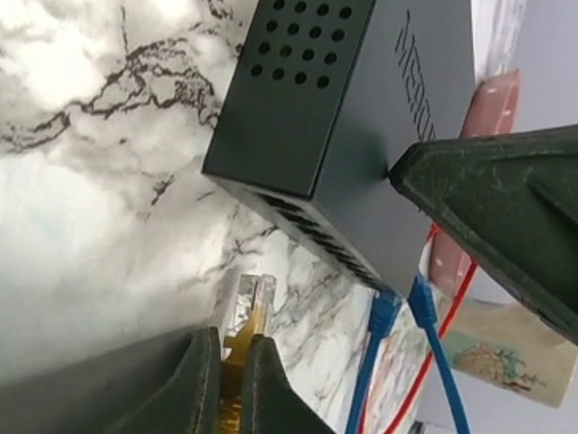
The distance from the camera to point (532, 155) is 17 centimeters.
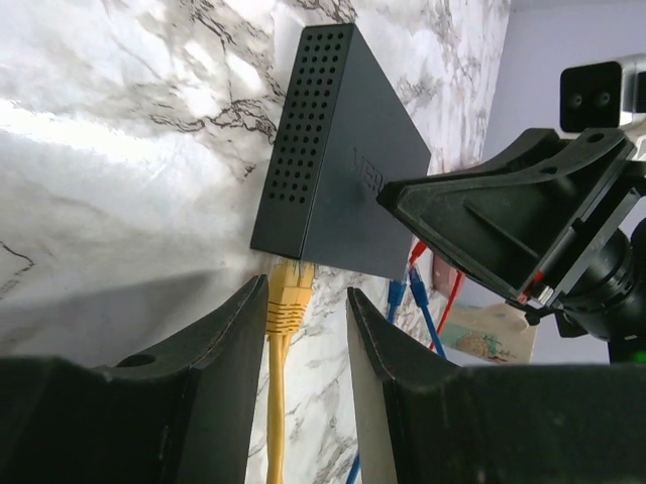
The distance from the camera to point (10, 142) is 9 centimeters.
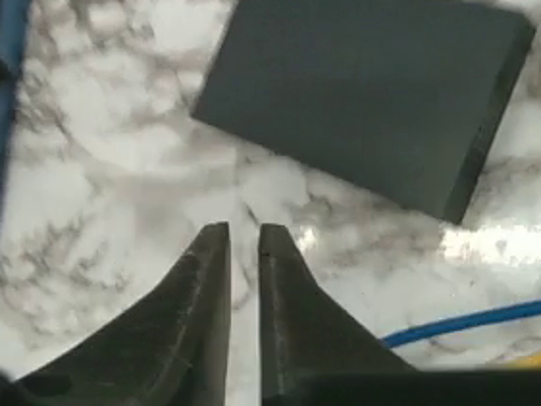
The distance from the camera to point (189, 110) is 45 centimeters.
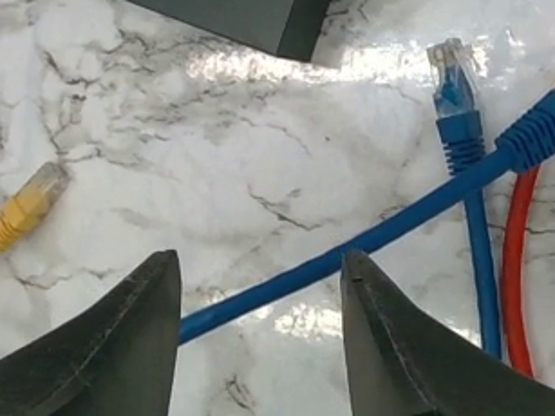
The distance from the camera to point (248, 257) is 26 centimeters.
